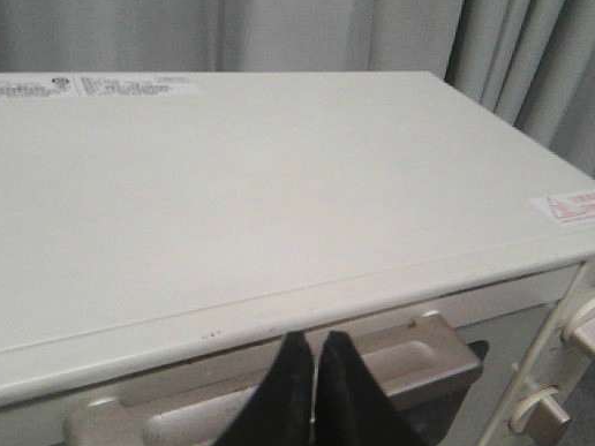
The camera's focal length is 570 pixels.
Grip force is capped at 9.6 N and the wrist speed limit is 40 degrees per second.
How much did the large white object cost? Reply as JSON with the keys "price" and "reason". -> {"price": null, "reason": "The photo does not show what it cost."}
Depth reading at the point at (238, 211)? A rough figure will do. -> 23 cm.
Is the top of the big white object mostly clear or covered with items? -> Mostly clear
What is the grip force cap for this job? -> 9.6 N
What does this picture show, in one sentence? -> A dark gripper is in front of a large white boxy object with a flat top, printed labels and a metallic bar along its front, with a grey ridged backdrop behind it.
